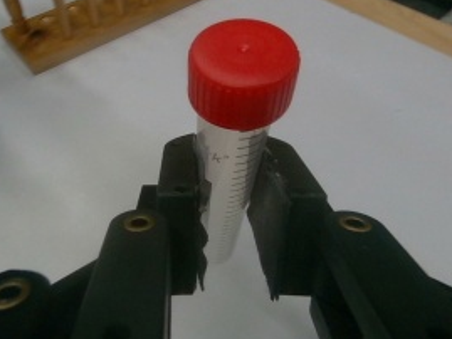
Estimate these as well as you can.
Would a ruler show the red cap as wider than 1.6 inches? Yes or no? Answer: No
The wooden tube rack or the red cap, farther from camera? Answer: The wooden tube rack
Quick check: how far is the wooden tube rack at pixel (49, 37) from the red cap at pixel (242, 64), in inches? A rough figure will do. Answer: About 13 inches
